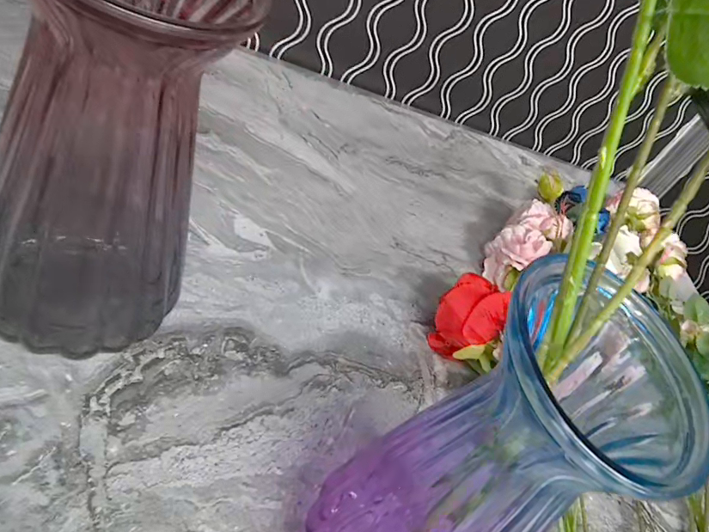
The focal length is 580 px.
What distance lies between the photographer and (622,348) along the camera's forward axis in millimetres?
232

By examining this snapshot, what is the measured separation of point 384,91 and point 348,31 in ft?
0.28

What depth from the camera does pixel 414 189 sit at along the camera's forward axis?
60.4cm

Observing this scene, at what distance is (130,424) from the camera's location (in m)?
0.35

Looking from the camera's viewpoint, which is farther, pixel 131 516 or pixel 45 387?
pixel 45 387

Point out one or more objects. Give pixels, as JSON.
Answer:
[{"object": "blue-to-purple glass vase", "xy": [473, 480]}]

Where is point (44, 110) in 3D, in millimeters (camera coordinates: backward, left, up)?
(-275, 122, 59)

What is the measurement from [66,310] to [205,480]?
11.1 cm

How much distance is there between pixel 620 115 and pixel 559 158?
0.68 meters

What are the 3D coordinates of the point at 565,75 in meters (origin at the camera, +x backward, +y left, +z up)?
(-0.723, -0.279, 0.236)

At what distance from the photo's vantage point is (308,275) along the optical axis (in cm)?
47.3

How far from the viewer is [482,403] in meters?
0.23

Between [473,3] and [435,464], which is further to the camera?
[473,3]

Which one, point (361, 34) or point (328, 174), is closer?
point (328, 174)

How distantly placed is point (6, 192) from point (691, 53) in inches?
11.56

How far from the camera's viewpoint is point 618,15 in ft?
2.23

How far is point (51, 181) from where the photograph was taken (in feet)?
0.96

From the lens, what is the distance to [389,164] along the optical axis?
61.4 centimetres
